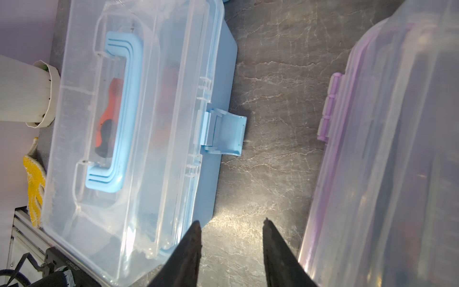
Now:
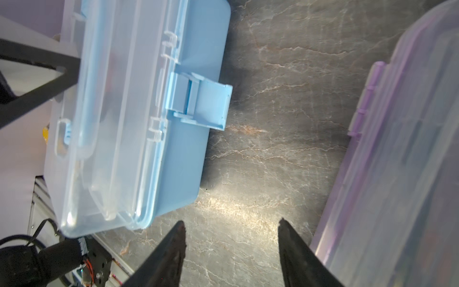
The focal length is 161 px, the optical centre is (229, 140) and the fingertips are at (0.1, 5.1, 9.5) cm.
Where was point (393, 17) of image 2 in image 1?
[350, 32]
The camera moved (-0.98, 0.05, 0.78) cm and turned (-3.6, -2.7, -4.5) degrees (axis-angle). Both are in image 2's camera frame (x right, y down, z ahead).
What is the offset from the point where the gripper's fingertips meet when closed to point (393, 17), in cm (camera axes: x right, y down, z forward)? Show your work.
Match in image 1: (350, 32)
Lens distortion: small, but non-square pixels can throw off triangulation
Depth by eye: about 15.9 cm
Right of the camera: about 16.3 cm
Down from the camera: about -11.3 cm
From the fingertips = (right, down, depth) - fingertips = (16.3, -11.3, 15.9) - (0.1, 5.1, 9.5) = (16.2, -16.4, 6.4) cm
Between the fingers? no
